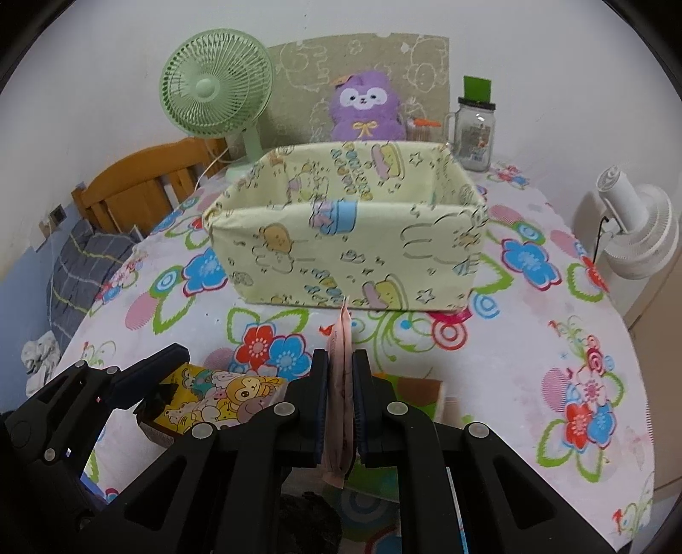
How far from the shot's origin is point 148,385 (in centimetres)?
10.2

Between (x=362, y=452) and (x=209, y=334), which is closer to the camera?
(x=362, y=452)

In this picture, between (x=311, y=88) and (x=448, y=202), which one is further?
(x=311, y=88)

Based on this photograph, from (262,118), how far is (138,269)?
0.47m

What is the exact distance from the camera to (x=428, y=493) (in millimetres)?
44

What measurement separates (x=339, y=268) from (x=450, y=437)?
134 mm

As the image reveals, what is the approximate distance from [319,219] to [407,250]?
59mm

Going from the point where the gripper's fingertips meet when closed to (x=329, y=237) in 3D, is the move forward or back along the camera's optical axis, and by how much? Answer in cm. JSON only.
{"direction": "forward", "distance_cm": 3.3}

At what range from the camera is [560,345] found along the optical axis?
0.544ft

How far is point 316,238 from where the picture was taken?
0.16 metres

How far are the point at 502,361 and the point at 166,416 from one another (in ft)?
0.73

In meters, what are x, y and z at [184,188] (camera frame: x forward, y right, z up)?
(0.666, -0.479, 0.323)

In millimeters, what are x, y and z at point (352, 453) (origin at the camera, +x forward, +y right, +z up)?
(100, 6, -71)

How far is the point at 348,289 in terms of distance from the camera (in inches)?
7.77

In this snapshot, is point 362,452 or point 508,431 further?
point 508,431

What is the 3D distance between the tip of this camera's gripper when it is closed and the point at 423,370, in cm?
7.9

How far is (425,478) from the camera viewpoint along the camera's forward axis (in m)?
0.05

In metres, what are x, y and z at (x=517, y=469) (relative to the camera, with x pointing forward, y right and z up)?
(0.046, 0.048, -0.047)

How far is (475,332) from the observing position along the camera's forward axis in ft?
0.63

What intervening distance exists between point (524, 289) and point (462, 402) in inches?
5.47

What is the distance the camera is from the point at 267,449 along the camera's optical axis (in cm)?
6.0

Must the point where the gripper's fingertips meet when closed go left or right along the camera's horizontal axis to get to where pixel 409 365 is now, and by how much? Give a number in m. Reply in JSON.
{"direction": "right", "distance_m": 0.050}

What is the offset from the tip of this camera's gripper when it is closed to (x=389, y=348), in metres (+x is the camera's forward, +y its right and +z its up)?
(0.064, 0.037, -0.006)

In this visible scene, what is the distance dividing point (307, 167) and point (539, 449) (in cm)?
34.6

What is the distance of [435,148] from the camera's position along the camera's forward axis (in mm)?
236

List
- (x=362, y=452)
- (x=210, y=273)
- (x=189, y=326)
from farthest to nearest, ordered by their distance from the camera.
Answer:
(x=210, y=273)
(x=189, y=326)
(x=362, y=452)

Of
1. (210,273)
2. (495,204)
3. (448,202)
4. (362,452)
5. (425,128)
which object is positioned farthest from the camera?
(425,128)
